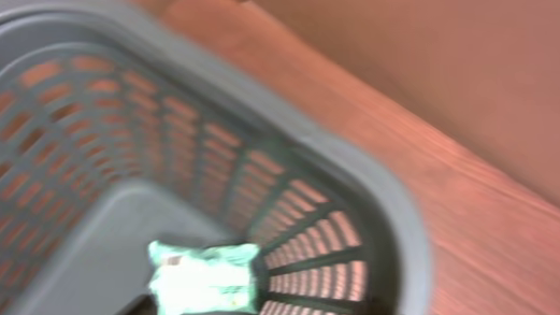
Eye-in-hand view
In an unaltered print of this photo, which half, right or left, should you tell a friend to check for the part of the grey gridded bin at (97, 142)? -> Left
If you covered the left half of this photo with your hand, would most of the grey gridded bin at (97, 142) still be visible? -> No
